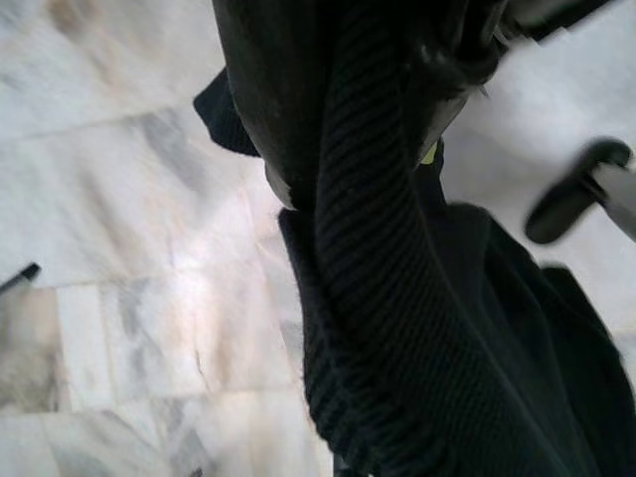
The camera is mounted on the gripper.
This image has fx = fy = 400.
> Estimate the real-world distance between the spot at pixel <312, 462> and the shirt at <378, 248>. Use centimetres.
around 92.3 centimetres
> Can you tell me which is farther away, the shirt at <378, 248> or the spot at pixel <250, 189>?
the spot at pixel <250, 189>
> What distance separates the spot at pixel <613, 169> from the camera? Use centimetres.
around 53.5 centimetres
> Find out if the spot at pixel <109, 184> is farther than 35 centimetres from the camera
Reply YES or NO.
YES
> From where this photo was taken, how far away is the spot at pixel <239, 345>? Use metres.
around 0.821 metres
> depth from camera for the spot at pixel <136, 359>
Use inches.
around 34.7 inches
